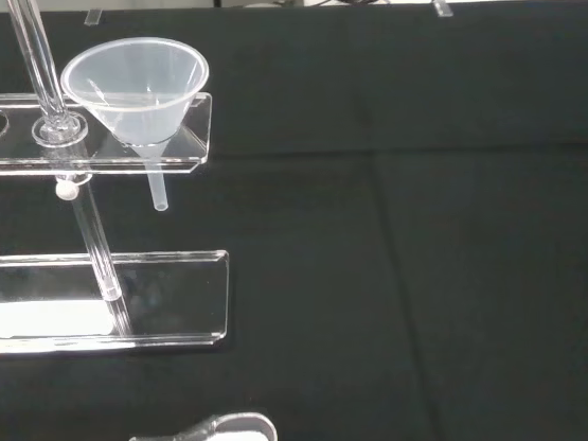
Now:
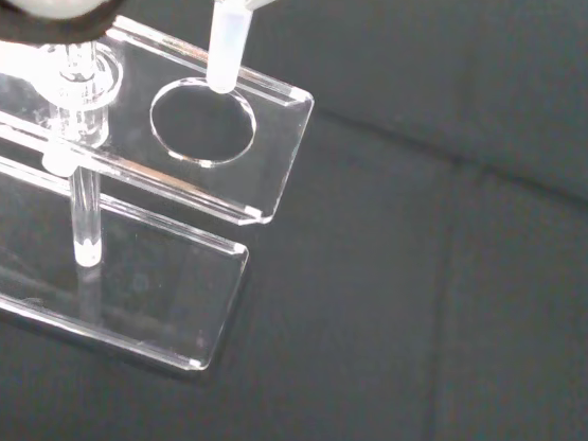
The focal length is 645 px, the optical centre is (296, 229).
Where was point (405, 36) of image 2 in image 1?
[299, 83]
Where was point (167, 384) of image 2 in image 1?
[199, 358]
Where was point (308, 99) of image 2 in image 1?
[210, 97]
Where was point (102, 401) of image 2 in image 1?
[153, 383]
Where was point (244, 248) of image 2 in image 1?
[224, 252]
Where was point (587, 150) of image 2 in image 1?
[466, 109]
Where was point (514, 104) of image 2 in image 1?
[398, 98]
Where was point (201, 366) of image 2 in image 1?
[221, 334]
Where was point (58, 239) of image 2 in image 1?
[87, 292]
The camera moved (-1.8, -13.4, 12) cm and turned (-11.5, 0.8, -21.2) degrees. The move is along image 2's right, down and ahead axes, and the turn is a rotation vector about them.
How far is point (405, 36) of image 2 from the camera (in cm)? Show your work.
Same point in image 1: (299, 83)
Lens distortion: small
With the camera's turn undone = (299, 83) rotated by (11.5, -0.8, 21.2) degrees = (371, -48)
Disparity in y = -48 - 36 = -84 px
Pixels from centre = -48 - 229 = -277 px
Depth = (focal length * move down - pixels from centre * move ahead) / disparity = (645 * (-13.4) - (-277) * 12) / (-84) = (-8643 - (-3324)) / (-84) = -5319 / (-84) = 63.3 cm
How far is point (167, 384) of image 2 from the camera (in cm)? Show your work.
Same point in image 1: (199, 358)
Lens distortion: small
With the camera's turn undone = (199, 358) rotated by (11.5, -0.8, 21.2) degrees = (175, 185)
Disparity in y = 185 - 384 = -199 px
Pixels from centre = 185 - 229 = -44 px
Depth = (focal length * move down - pixels from centre * move ahead) / disparity = (645 * (-13.4) - (-44) * 12) / (-199) = (-8643 - (-528)) / (-199) = -8115 / (-199) = 40.8 cm
